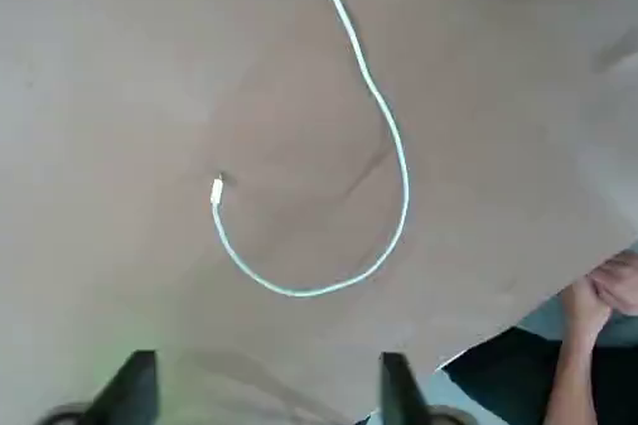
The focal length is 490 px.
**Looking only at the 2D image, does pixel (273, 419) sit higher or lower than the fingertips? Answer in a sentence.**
Pixel (273, 419) is lower in the 2D image.

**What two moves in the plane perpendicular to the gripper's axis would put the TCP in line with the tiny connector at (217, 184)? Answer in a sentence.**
The alignment correction needed for the tiny connector at (217, 184) in the gripper's own frame is 5.9cm to the left and 4.1cm up.

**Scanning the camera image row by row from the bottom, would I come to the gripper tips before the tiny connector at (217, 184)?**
Yes.

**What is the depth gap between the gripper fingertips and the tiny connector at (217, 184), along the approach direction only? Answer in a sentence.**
For the fingertips to be even with the tiny connector at (217, 184), the arm must advance 23.6cm.

